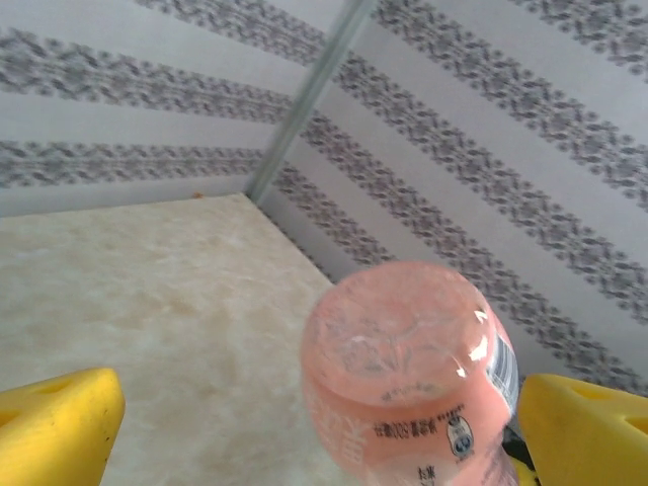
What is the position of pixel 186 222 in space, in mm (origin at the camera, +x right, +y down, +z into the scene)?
(-234, -43, 716)

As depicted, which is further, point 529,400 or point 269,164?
point 269,164

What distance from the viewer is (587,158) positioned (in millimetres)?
618

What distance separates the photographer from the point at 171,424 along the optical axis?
1.413 feet

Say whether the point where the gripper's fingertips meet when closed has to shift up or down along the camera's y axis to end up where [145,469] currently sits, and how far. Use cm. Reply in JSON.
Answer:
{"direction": "down", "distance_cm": 18.3}

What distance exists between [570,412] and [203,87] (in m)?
0.669

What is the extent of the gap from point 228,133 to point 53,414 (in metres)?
0.741

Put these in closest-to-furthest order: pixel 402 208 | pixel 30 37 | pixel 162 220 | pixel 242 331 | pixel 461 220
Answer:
pixel 30 37 → pixel 242 331 → pixel 162 220 → pixel 461 220 → pixel 402 208

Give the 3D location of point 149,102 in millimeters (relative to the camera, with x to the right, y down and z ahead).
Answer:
(-246, -211, 580)

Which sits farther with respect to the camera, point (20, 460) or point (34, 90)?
point (34, 90)

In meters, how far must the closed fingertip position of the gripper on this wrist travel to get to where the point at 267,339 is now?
0.526

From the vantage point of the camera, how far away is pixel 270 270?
74.1 centimetres

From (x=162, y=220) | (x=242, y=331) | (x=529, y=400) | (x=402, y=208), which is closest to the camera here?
(x=529, y=400)

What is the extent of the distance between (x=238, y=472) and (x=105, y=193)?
465mm

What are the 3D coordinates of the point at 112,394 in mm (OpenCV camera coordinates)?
(-47, 34, 92)

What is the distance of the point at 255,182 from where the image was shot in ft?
3.059

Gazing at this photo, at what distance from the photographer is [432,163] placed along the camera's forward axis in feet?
2.436

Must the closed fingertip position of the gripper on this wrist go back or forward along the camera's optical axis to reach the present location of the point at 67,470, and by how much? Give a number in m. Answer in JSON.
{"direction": "back", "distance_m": 0.018}

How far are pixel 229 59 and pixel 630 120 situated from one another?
61.6 cm

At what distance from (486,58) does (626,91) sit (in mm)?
209

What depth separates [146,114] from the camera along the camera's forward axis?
1.940ft

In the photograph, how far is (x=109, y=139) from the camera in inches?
22.56

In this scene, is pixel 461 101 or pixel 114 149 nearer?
pixel 114 149

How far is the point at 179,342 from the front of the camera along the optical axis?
0.515m

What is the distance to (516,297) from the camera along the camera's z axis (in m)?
0.712

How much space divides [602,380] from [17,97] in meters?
0.940

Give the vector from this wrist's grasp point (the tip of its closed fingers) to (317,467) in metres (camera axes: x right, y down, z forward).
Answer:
(-0.001, 0.236, 0.391)
